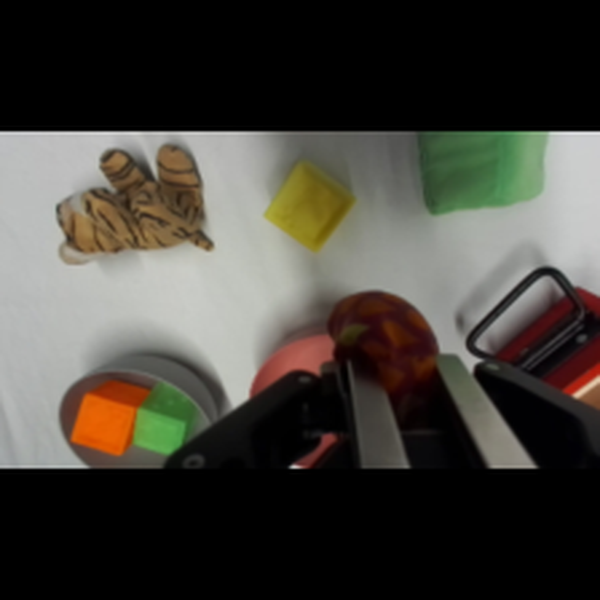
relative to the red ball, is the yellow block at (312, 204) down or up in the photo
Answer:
Up.
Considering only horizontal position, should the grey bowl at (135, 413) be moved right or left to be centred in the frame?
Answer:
Right.
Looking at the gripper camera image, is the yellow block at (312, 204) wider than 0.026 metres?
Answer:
Yep.
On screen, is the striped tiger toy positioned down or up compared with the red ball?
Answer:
Up.
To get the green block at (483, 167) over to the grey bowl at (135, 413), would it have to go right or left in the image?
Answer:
Left.
